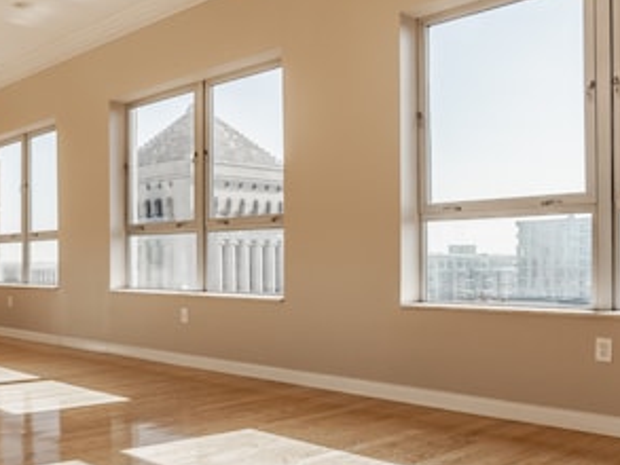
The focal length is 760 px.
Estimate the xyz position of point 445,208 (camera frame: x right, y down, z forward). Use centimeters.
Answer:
(75, -13, 436)

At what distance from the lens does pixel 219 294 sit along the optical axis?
5.53 metres

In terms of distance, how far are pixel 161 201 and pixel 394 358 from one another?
2744 mm

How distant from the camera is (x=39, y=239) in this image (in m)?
7.71

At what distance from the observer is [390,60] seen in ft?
14.6

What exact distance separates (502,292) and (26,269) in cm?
555

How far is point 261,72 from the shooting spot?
18.0 ft

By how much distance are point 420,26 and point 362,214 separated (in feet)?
3.73

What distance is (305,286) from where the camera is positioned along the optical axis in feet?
16.0

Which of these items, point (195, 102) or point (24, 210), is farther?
point (24, 210)

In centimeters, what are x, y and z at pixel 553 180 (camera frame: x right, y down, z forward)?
(121, -26, 397)

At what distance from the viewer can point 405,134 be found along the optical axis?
4.41m

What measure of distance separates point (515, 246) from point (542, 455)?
4.06ft

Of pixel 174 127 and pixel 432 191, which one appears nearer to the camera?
pixel 432 191

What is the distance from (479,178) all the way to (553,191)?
431mm

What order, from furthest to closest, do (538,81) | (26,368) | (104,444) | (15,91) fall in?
(15,91)
(26,368)
(538,81)
(104,444)

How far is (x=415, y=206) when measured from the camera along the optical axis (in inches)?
176

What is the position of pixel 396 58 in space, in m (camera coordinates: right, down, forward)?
(0.48, -0.99, 4.42)

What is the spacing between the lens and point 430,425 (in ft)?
12.2

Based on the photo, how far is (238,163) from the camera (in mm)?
5664

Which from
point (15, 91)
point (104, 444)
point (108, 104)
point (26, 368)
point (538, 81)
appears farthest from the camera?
point (15, 91)

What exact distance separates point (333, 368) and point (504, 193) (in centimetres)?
148
